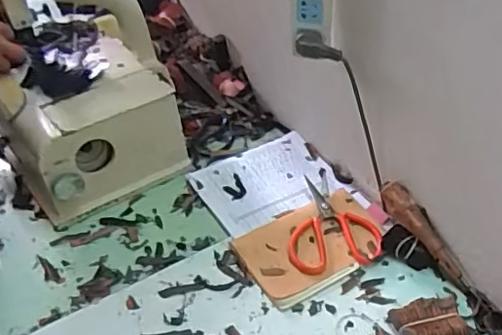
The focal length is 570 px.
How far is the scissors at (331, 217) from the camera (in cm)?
87.3
